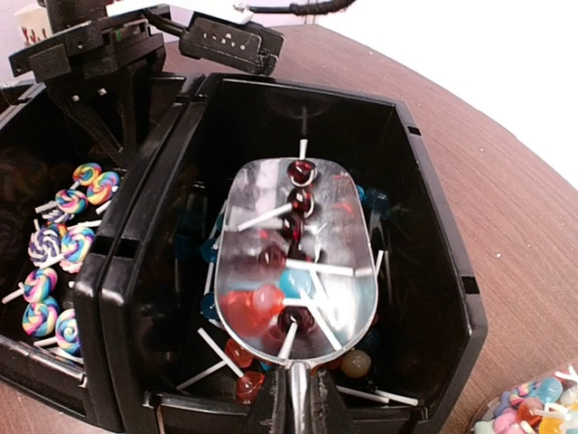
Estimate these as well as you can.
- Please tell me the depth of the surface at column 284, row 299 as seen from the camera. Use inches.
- 4.4 inches
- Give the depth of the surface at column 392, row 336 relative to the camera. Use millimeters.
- 138 millimeters
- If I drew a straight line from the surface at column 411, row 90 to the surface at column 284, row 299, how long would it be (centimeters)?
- 43.6 centimeters
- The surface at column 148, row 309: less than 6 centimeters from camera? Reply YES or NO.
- NO
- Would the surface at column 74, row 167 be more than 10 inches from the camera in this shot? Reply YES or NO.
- NO
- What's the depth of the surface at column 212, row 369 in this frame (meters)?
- 0.134 meters
